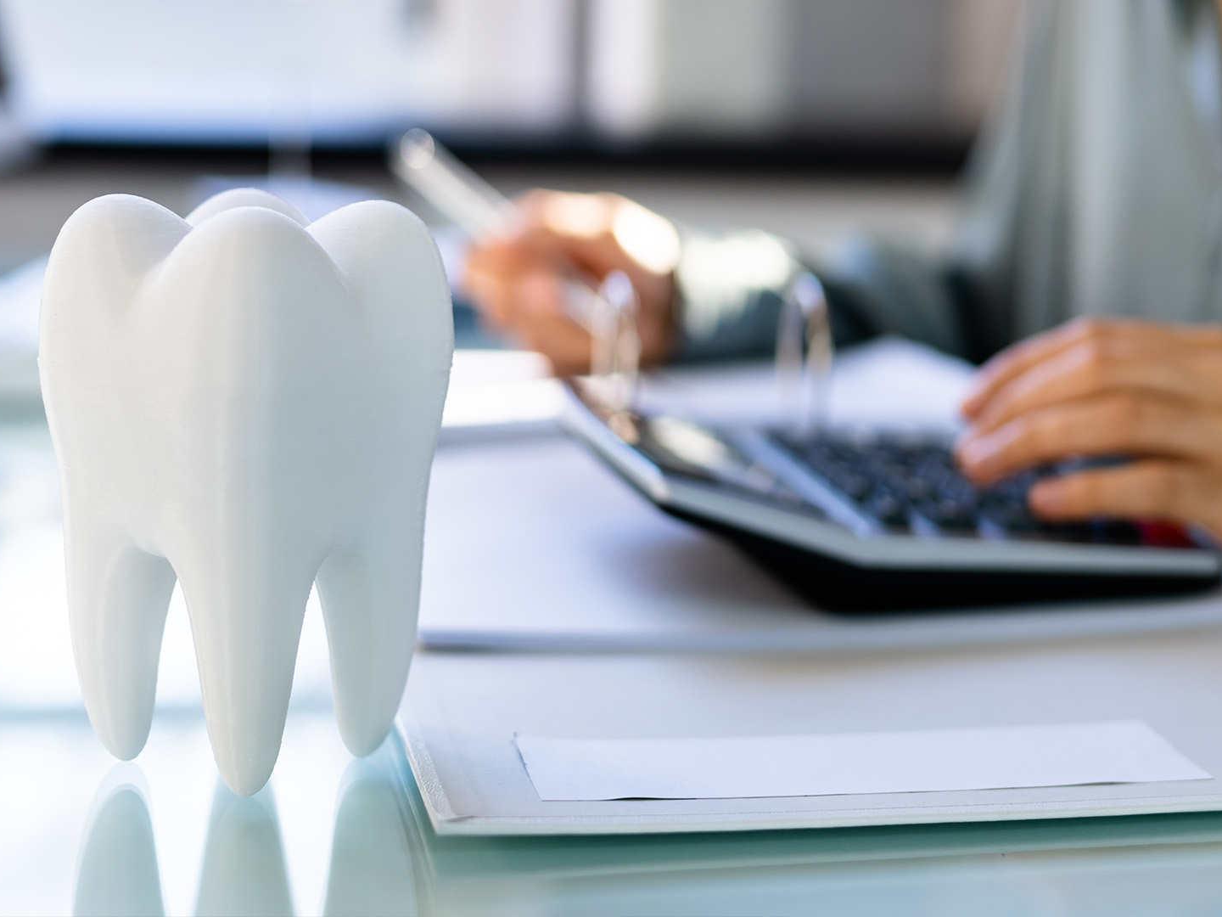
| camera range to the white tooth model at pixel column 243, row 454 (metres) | 0.537 |
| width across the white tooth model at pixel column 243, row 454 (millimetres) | 99 |
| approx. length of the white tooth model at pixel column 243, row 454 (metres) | 0.160 |
